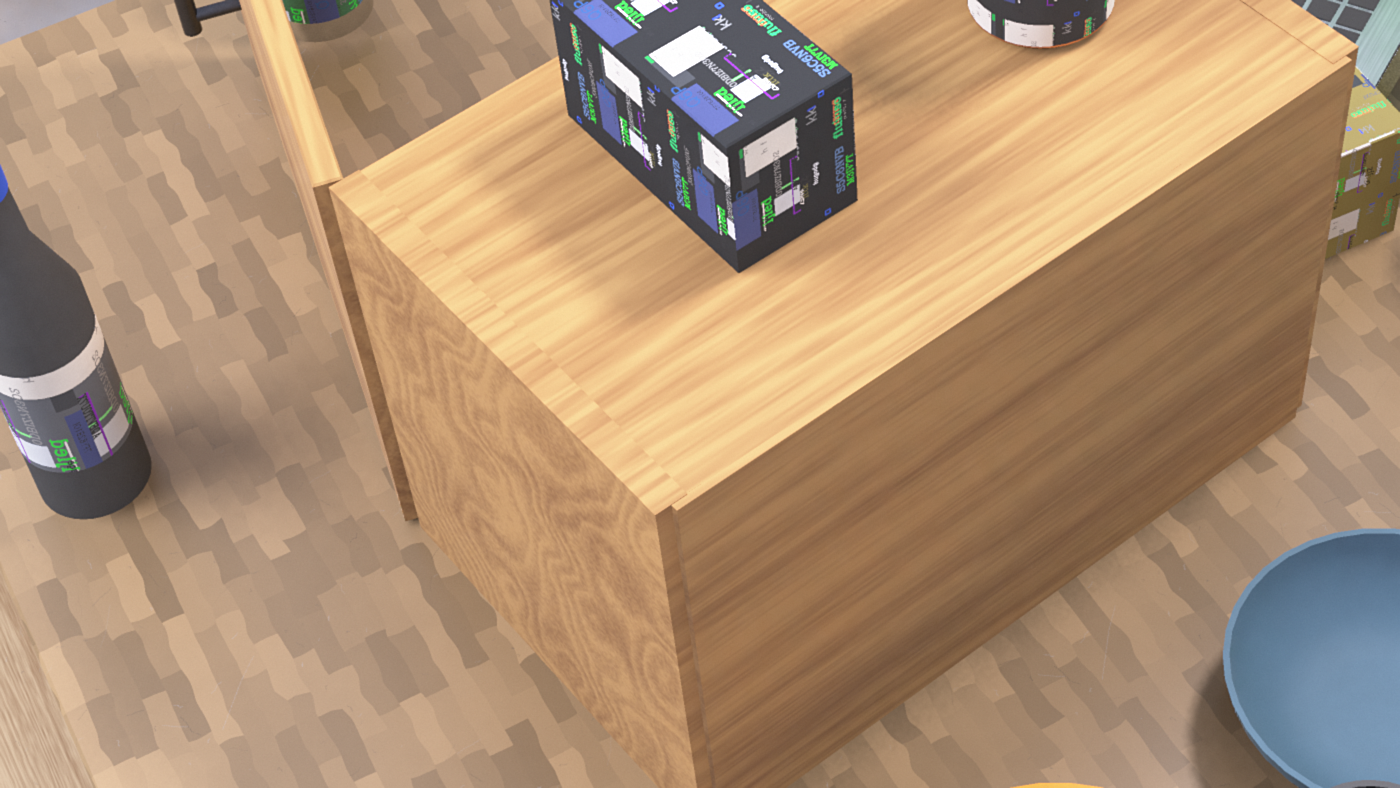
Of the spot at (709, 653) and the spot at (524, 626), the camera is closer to the spot at (709, 653).
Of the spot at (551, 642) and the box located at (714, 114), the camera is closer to the box located at (714, 114).
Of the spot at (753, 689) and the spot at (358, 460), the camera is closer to the spot at (753, 689).
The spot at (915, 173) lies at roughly 1.11 metres from the camera.
